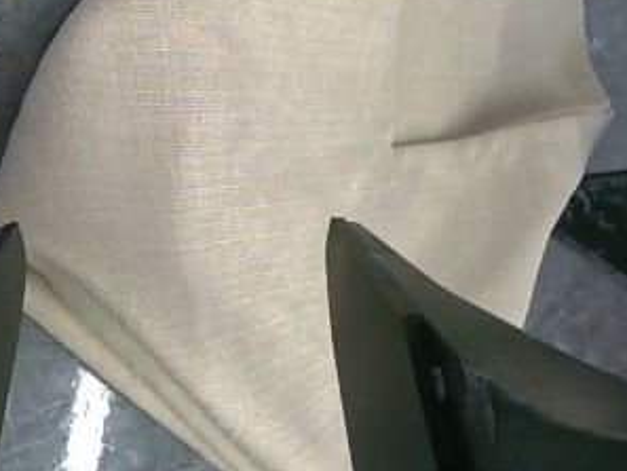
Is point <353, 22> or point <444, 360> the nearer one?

Point <444, 360>.

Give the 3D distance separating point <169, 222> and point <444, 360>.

13.6 cm.

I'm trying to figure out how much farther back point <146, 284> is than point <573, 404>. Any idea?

13.3 cm.

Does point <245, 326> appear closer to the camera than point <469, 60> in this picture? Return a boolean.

True

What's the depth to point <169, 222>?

21.7 cm.

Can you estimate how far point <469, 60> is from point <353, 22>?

8.1 cm.

